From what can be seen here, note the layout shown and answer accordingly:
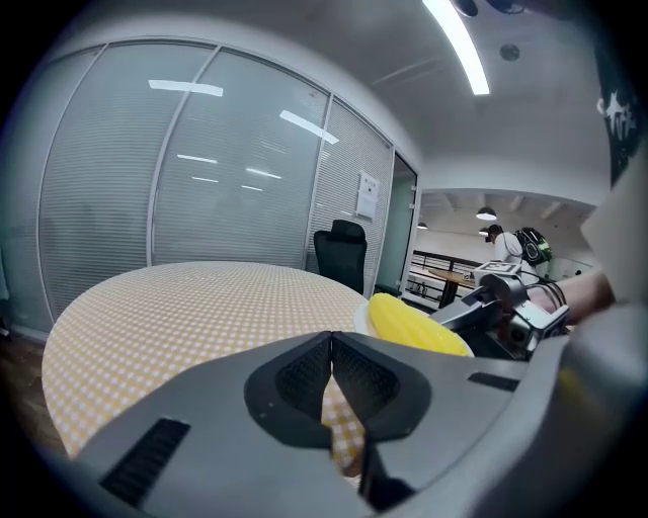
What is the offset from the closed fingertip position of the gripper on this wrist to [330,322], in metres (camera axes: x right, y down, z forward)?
(0.004, 0.114, 0.277)

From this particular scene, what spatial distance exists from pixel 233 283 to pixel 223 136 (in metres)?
0.939

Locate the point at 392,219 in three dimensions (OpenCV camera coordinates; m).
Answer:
(1.133, -0.691, 2.453)

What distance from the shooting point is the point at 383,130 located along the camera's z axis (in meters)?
1.517

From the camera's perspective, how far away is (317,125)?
3.459 feet

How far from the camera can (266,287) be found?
0.547 m

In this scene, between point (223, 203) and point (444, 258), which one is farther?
point (444, 258)

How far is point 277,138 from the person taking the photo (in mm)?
909

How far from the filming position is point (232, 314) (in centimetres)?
33.9

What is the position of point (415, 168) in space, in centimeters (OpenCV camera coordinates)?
(148.8, -151.6, 211.3)

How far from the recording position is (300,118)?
956mm

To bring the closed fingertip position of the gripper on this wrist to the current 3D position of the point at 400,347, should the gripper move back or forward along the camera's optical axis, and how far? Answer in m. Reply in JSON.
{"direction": "back", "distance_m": 0.032}

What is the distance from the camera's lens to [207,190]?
742 millimetres

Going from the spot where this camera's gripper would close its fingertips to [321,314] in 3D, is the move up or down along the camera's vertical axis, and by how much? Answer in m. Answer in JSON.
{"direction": "down", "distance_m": 0.105}

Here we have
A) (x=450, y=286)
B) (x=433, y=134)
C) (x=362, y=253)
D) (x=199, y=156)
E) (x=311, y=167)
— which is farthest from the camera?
(x=433, y=134)

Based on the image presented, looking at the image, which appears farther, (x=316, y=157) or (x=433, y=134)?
(x=433, y=134)

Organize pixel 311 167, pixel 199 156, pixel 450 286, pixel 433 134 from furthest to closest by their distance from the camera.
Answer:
pixel 433 134
pixel 450 286
pixel 311 167
pixel 199 156

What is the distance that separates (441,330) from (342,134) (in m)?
1.682

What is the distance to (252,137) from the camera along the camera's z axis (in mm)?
809

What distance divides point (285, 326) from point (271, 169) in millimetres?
1036

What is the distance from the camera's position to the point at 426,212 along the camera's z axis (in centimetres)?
366.6

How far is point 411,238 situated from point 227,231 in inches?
103.66

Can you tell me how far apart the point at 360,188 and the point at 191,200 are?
1439mm

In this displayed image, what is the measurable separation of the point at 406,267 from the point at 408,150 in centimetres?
194.8

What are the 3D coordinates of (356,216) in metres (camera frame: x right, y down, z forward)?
(0.318, -0.448, 1.527)

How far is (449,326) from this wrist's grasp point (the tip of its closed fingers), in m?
0.156
